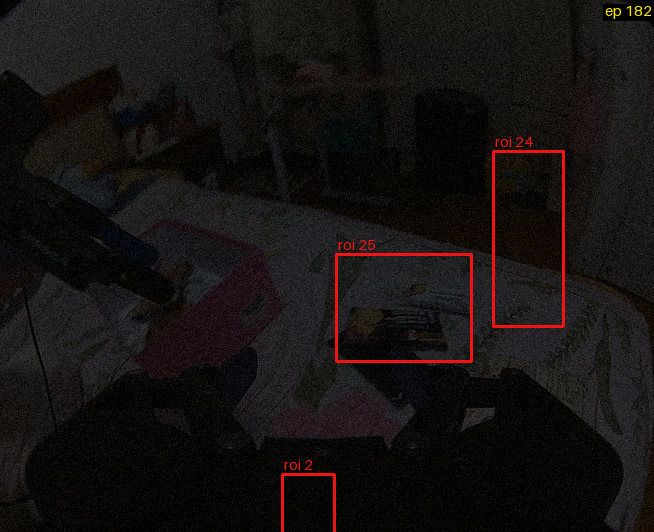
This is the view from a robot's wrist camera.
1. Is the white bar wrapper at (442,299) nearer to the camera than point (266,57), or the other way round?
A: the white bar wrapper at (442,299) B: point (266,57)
A
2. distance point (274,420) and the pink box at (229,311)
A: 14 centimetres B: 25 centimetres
A
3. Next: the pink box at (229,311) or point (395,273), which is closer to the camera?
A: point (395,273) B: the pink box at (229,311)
B
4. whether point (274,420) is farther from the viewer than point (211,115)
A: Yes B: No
B
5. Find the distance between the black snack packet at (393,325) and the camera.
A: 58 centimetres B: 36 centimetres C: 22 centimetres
B
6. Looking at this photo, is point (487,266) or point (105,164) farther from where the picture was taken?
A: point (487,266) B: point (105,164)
B
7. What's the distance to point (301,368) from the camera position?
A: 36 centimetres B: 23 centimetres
A
